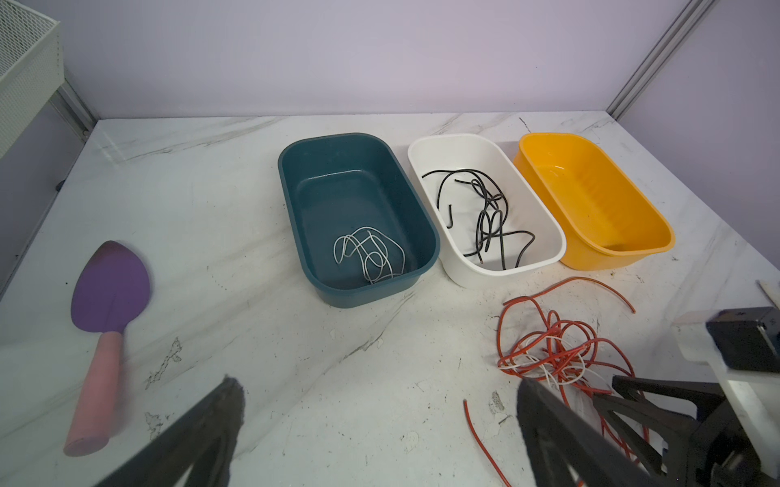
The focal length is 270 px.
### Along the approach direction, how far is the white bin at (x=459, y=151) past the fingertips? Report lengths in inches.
16.7

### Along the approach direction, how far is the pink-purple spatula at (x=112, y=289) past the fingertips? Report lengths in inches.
7.6

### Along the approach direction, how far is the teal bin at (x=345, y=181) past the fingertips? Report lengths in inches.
14.9

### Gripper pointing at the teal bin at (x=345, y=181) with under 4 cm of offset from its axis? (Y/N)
N

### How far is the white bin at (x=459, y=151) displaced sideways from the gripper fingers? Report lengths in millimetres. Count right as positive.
+138

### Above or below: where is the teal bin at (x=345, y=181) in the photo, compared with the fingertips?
above

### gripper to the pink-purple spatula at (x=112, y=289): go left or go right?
left

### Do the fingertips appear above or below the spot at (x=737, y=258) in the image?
below

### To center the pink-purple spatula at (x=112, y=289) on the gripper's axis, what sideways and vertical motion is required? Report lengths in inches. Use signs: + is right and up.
[-11.8, -3.8]

